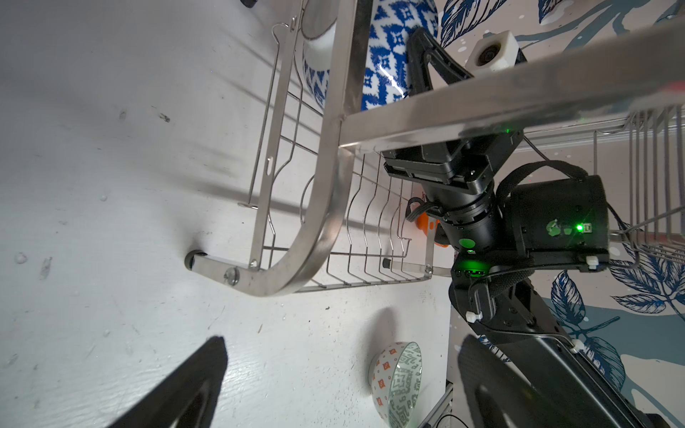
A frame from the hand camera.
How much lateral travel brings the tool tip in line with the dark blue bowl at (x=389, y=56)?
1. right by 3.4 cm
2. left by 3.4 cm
1. right by 3.4 cm
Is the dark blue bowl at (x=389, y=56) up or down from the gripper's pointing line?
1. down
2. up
2. up
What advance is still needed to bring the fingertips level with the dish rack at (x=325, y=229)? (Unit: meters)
0.024 m
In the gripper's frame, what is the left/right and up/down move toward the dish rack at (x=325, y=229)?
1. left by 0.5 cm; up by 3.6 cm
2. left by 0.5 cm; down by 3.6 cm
1. left by 0.5 cm; up by 3.6 cm
